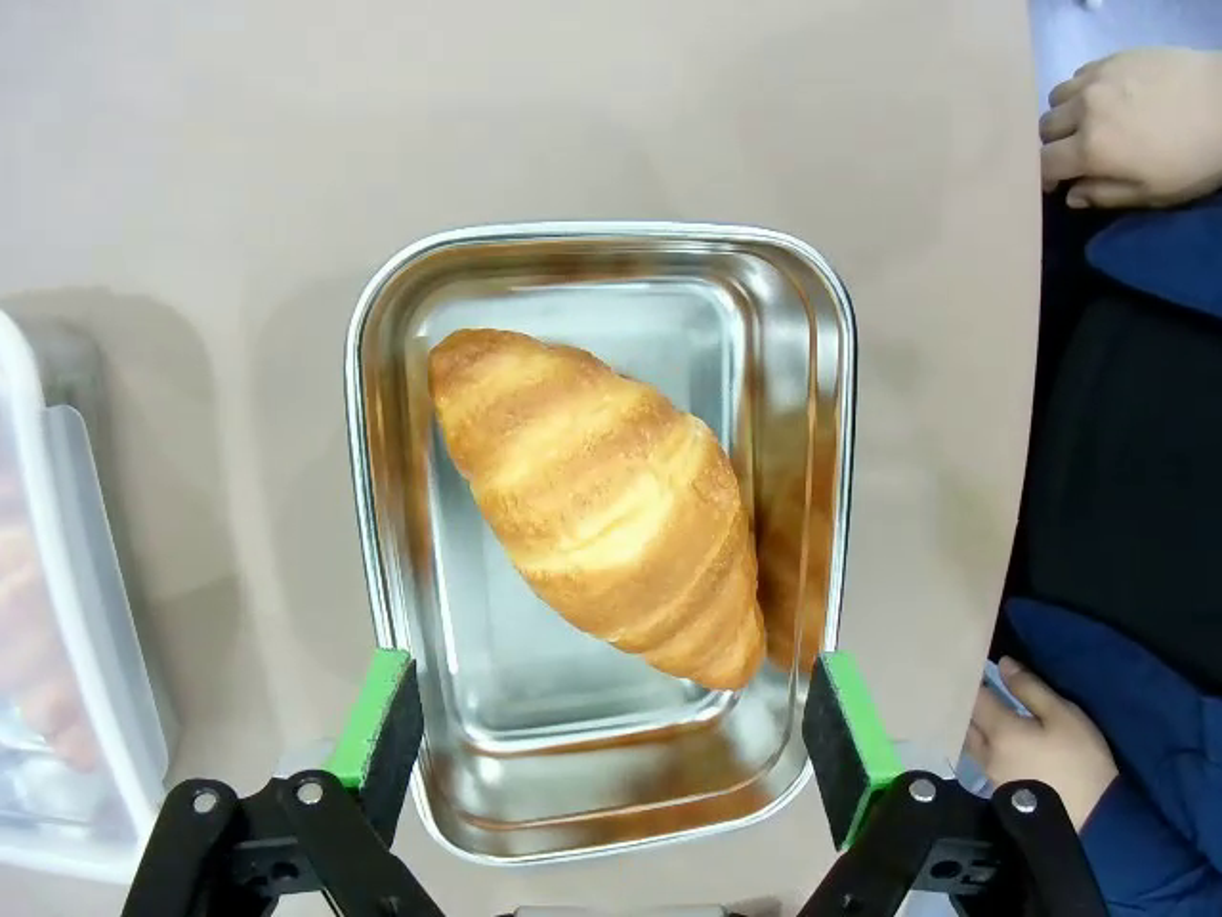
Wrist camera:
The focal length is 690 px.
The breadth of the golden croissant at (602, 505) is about six centimetres.
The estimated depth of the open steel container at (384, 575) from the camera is seventeen centimetres.
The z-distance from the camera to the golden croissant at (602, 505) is eighteen centimetres.
